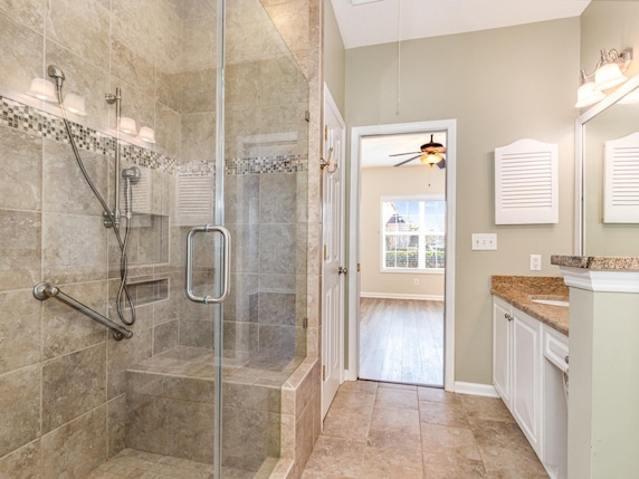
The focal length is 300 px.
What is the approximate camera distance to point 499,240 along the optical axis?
7.90 ft

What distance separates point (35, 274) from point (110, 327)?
0.42m

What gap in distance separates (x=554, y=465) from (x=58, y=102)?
9.47 feet

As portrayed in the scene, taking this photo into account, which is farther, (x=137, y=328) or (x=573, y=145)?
(x=573, y=145)

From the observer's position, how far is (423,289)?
6.25m

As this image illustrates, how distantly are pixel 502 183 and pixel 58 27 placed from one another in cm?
276

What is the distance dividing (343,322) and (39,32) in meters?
2.46

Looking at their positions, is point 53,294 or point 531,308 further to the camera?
point 531,308

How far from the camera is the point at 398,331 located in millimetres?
4191

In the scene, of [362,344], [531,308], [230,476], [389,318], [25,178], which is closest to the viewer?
[25,178]

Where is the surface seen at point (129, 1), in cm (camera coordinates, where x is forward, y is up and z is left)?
(160, 124, 99)

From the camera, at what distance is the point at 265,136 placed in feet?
6.07

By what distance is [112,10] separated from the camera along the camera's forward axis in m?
1.51

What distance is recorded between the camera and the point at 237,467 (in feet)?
4.68

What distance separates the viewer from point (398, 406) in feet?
7.32

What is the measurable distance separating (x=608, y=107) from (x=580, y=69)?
0.51 metres

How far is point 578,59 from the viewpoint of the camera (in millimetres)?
2278

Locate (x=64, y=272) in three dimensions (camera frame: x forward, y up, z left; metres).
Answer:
(1.33, -0.14, 1.10)

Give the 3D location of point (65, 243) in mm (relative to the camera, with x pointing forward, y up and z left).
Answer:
(1326, -19, 1093)

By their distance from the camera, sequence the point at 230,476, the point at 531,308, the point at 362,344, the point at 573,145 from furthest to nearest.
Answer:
the point at 362,344
the point at 573,145
the point at 531,308
the point at 230,476

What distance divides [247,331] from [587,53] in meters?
3.08

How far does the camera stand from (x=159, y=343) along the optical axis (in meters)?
1.64
